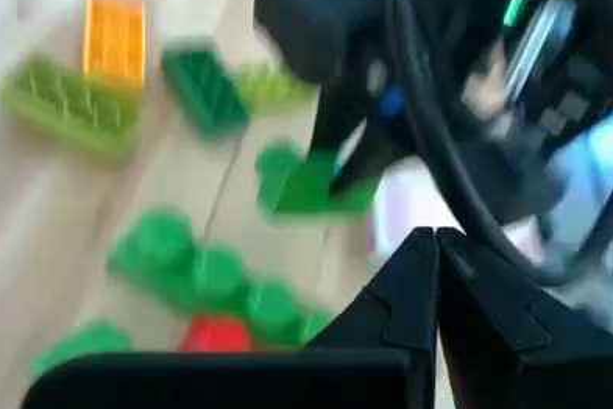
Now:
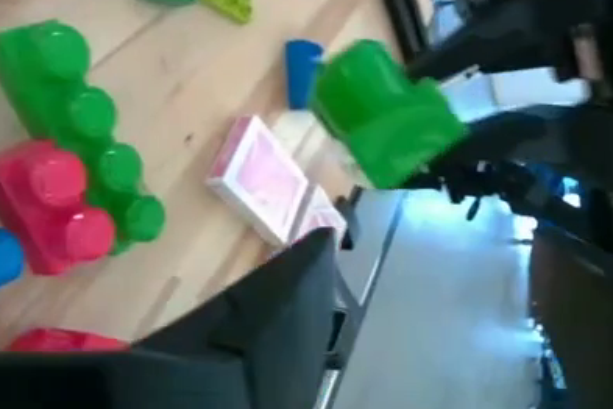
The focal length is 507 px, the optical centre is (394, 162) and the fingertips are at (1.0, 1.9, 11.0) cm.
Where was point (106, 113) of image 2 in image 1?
[232, 267]
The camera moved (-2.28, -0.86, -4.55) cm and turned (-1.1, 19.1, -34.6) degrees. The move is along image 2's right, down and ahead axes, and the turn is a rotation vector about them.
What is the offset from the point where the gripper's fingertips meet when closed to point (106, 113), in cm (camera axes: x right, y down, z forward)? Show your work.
Match in image 1: (232, 267)
Lens distortion: small
Without the rotation = (232, 267) rotated by (1.1, -19.1, 34.6) degrees = (-12, 88)
Parallax in x = -12 - 106 = -118 px
Pixels from centre = -12 - 394 = -406 px
Depth = (focal length * move right - pixels from centre * move ahead) / parallax = (507 * (-2.28) - (-406) * (-4.55)) / (-118) = (-1155.96 - 1847.3) / (-118) = -3003.26 / (-118) = 25.5 cm
Right of the camera = (x - centre x) * depth / focal length = (106 - 394) * 25.5 / 507 = -14.5 cm
Down from the camera = (y - centre y) * depth / focal length = (113 - 162) * 25.5 / 507 = -2.5 cm
From the fingertips = (right, down, depth) - fingertips = (-14.5, -2.5, 25.5) - (1.0, 1.9, 11.0) = (-15.5, -4.4, 14.5) cm
Is that point where the fingertips would close? no
